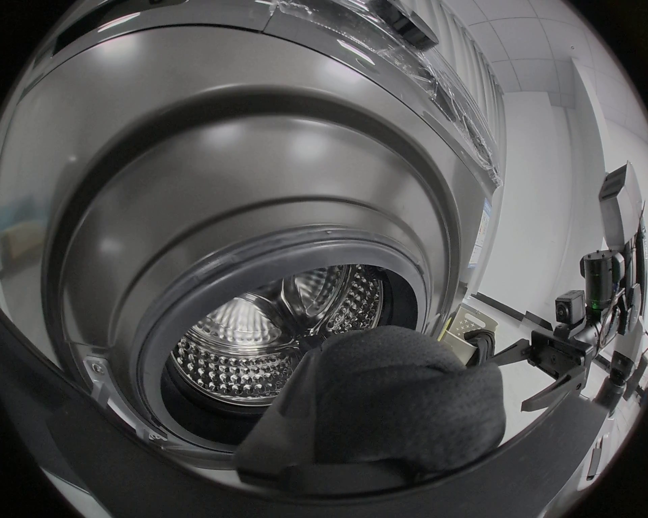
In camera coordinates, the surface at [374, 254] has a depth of 12.2 centimeters.
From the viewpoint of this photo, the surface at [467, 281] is 25.5 centimeters away.
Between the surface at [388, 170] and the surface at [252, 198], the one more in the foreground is the surface at [252, 198].
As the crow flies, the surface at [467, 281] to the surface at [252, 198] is 34.5 centimeters.
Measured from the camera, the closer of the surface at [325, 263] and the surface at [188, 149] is the surface at [188, 149].
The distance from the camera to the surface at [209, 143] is 5.9 centimeters.
